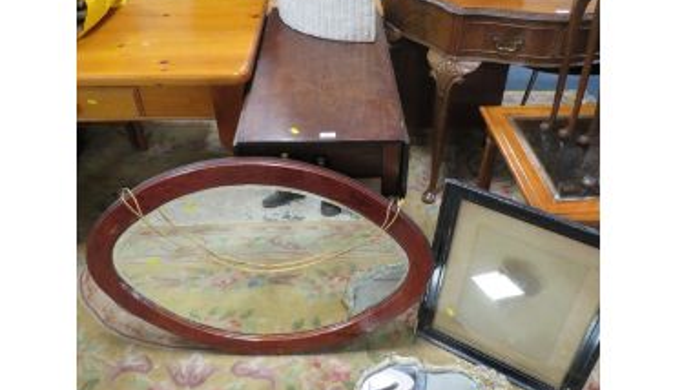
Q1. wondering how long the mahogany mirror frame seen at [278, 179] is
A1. 0.83 metres.

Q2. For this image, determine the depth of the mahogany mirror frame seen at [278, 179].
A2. 1.30 metres.

